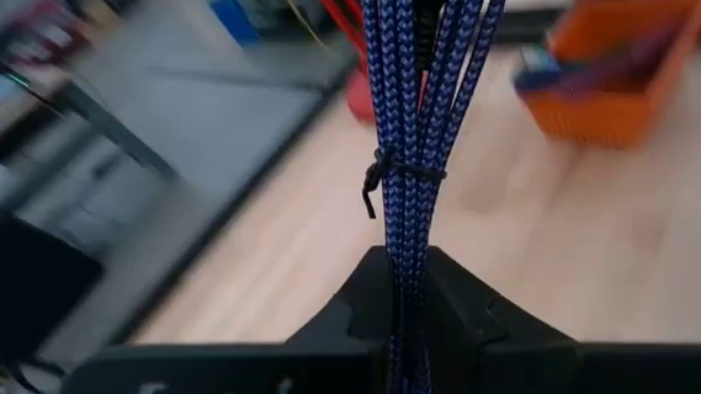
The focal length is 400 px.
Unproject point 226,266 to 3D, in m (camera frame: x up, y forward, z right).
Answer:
(-0.091, 0.531, -0.163)

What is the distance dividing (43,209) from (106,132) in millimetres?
698

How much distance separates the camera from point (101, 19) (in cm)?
575.5

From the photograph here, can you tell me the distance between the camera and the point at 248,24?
3.592m

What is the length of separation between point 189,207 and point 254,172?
1.994 m

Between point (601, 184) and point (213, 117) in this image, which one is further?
point (213, 117)

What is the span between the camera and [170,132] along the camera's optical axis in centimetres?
328.7

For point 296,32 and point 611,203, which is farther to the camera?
point 296,32

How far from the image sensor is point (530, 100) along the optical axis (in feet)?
1.211

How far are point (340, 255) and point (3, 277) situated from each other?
2349 millimetres

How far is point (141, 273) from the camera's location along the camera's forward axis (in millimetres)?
2211

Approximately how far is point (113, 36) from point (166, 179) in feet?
14.634

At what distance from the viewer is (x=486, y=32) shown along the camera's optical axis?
8.0 cm

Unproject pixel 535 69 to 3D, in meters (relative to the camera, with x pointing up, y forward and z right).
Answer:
(0.118, 0.358, 0.170)

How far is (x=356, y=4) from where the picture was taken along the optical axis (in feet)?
1.716

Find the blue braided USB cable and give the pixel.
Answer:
[403, 120]

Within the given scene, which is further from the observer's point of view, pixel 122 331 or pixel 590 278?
pixel 122 331

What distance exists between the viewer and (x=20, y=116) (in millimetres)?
2165
